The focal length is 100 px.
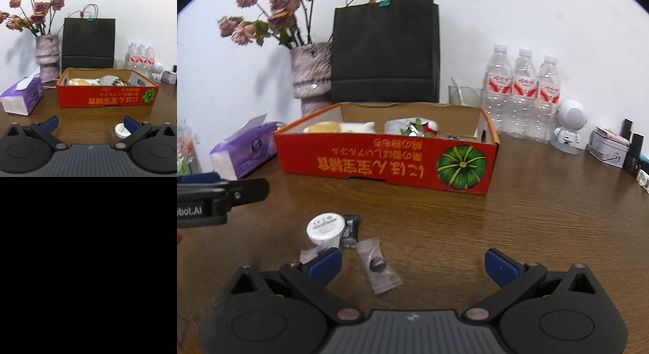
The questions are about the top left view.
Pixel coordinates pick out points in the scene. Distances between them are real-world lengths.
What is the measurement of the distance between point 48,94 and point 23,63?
403 millimetres

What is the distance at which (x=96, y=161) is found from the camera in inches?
1.74

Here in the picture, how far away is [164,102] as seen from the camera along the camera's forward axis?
32.2 cm

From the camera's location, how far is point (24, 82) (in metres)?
0.25

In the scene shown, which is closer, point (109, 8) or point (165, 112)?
point (165, 112)

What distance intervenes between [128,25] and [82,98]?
0.53 meters

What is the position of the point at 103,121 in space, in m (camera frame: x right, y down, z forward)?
(0.035, 0.082, 0.240)

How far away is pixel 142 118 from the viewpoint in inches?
9.61

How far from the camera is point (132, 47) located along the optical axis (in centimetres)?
52.1

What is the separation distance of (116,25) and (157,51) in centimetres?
33.7

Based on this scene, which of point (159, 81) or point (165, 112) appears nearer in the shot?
point (165, 112)

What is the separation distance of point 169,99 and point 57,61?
56.9 centimetres

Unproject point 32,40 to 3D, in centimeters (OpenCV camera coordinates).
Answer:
(-35.7, -30.6, 52.0)

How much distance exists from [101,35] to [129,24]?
0.24 metres

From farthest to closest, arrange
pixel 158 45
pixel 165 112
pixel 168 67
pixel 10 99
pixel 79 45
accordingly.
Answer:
pixel 168 67 → pixel 158 45 → pixel 79 45 → pixel 165 112 → pixel 10 99

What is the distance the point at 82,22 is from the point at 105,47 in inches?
6.79

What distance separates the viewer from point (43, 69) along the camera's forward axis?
1.595 feet

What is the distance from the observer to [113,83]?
37.8 cm

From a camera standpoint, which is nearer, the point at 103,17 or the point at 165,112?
the point at 165,112

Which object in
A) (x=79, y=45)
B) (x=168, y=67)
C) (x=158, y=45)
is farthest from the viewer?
(x=168, y=67)

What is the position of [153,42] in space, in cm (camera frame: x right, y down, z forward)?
(43.2, -31.4, 53.0)

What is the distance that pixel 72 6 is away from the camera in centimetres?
44.9

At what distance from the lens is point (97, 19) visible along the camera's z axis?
0.41m
